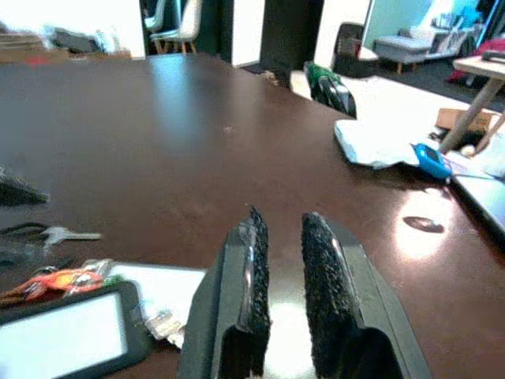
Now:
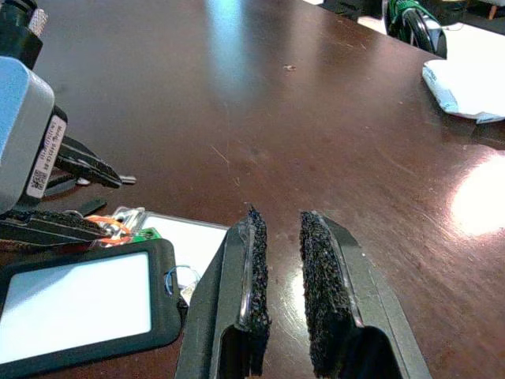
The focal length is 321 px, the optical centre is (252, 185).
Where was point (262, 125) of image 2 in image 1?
[206, 180]
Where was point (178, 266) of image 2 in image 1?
[145, 301]
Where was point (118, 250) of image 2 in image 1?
[92, 294]
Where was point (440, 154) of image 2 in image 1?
[347, 195]
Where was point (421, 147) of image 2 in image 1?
[333, 191]
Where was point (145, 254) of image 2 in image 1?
[116, 294]
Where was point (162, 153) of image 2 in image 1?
[121, 210]
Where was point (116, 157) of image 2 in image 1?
[80, 216]
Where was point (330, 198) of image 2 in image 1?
hidden
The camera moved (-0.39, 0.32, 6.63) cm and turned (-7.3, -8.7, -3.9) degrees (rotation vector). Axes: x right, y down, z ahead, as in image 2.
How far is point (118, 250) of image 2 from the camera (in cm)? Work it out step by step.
Match in image 1: (92, 294)
Lens distortion: small
With the camera's turn undone = (92, 294) rotated by (7.3, 8.7, 3.9) degrees = (148, 237)
Disparity in x = 148 - 118 = 30 px
Pixels from centre = 148 - 252 = -104 px
Depth = (focal length * move right - pixels from centre * move ahead) / disparity = (321 * (-0.39) - (-104) * 6.63) / 30 = (-125.19 - (-689.52)) / 30 = 564.33 / 30 = 18.8 cm
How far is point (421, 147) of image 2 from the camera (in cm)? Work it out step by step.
Match in image 1: (333, 191)
Lens distortion: small
With the camera's turn undone = (333, 191) rotated by (7.3, 8.7, 3.9) degrees = (389, 157)
Disparity in x = 389 - 421 = -32 px
Pixels from centre = 389 - 252 = 137 px
Depth = (focal length * move right - pixels from centre * move ahead) / disparity = (321 * (-0.39) - 137 * 6.63) / (-32) = (-125.19 - 908.31) / (-32) = -1033.5 / (-32) = 32.3 cm
